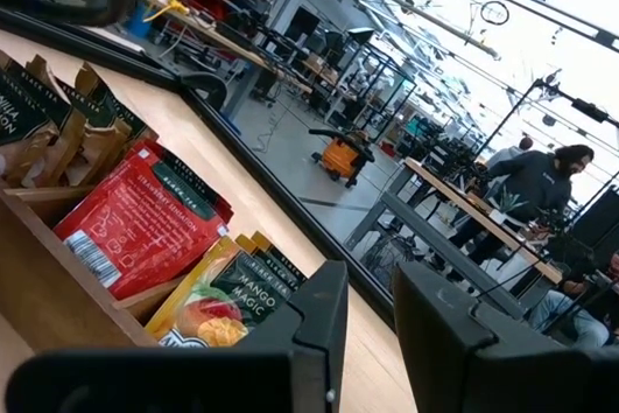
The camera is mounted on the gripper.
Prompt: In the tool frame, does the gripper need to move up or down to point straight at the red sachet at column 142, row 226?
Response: Down

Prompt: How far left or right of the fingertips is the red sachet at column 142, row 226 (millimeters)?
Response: Left: 108 millimeters

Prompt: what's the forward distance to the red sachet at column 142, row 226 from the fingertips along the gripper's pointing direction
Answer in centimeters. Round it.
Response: 8 centimeters

